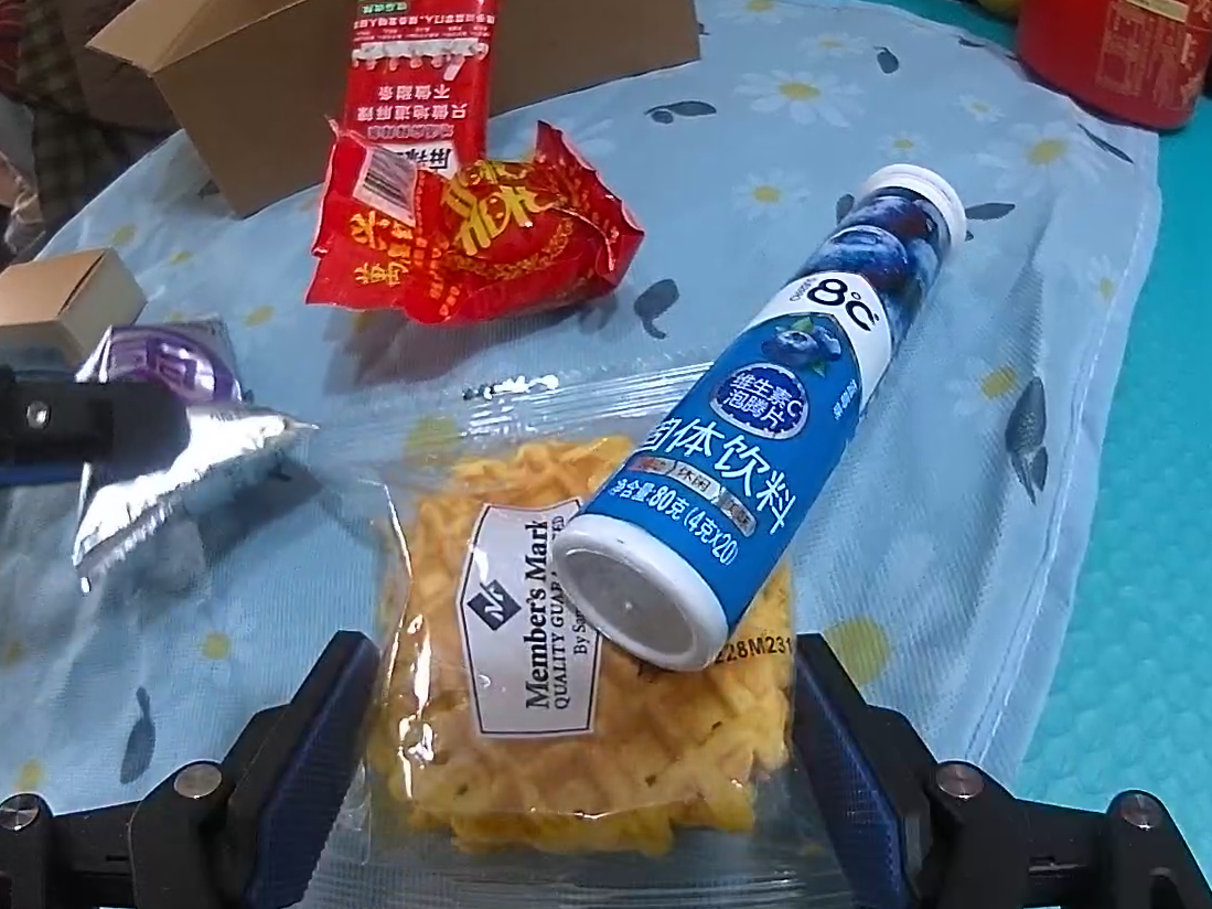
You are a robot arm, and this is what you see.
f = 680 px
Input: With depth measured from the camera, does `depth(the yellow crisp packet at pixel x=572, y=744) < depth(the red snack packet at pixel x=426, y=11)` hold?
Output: yes
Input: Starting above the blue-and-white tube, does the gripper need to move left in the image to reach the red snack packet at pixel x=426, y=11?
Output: yes
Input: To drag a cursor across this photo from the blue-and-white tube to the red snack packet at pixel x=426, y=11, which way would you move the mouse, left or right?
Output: left
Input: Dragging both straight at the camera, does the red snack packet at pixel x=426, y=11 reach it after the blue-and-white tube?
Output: yes
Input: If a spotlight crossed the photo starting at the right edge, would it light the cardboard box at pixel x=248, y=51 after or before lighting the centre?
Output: after
